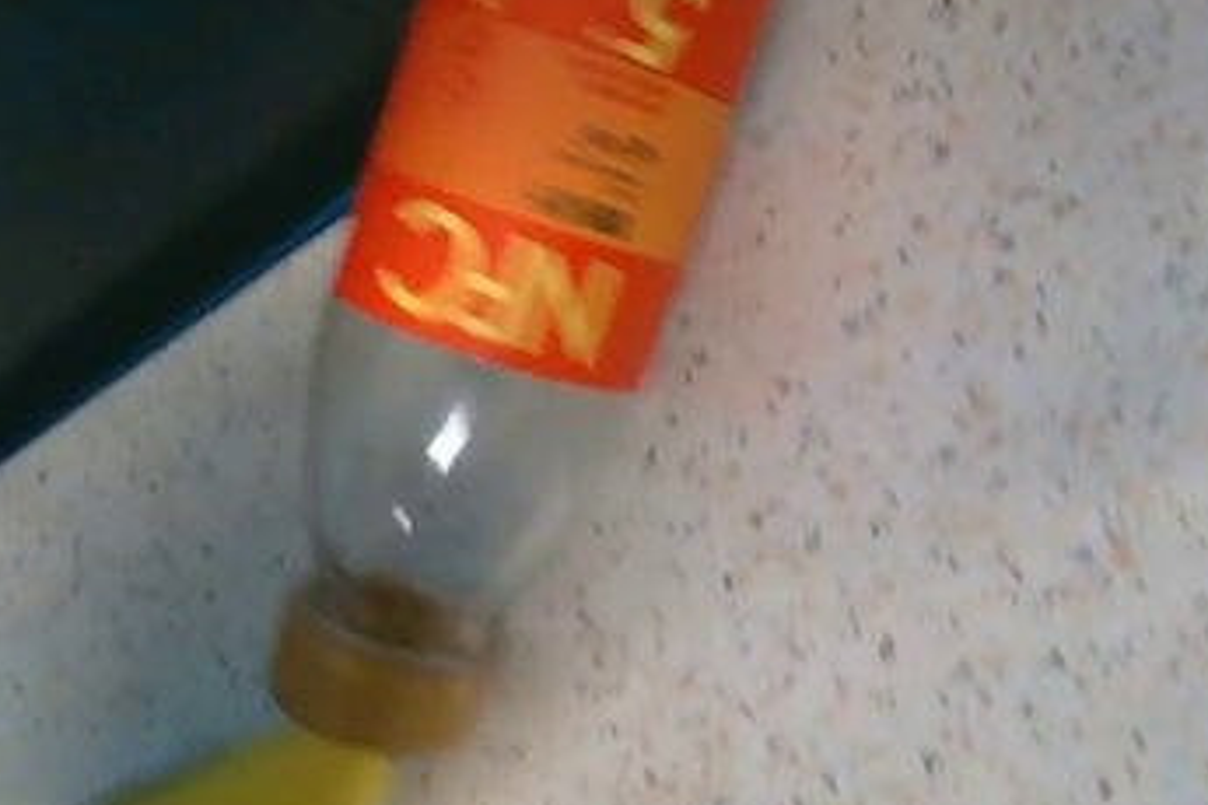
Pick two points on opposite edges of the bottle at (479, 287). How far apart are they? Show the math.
True size ~ 5.4 cm
Edges: (348, 245), (654, 345)
Apparent size = sqrt((654 - 348)**2 + (345 - 245)**2) = 322 px
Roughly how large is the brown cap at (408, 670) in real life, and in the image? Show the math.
True size ~ 3.7 cm
Edges: (277, 644), (483, 686)
Apparent size = sqrt((483 - 277)**2 + (686 - 644)**2) = 210 px
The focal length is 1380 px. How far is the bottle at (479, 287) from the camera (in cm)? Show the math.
Distance from the camera = focal length * true size / apparent size = 1380 * 5.4 / 322 = 23.1 cm
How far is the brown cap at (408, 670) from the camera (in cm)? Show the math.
Distance from the camera = focal length * true size / apparent size = 1380 * 3.7 / 210 = 24.3 cm
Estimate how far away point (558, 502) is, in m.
0.245
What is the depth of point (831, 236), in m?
0.241
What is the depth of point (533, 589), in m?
0.266
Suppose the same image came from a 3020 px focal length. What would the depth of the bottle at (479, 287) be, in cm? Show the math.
Distance from the camera = focal length * true size / apparent size = 3020 * 5.4 / 322 = 50.6 cm
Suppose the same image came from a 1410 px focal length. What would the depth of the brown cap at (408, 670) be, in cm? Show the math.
Distance from the camera = focal length * true size / apparent size = 1410 * 3.7 / 210 = 24.8 cm
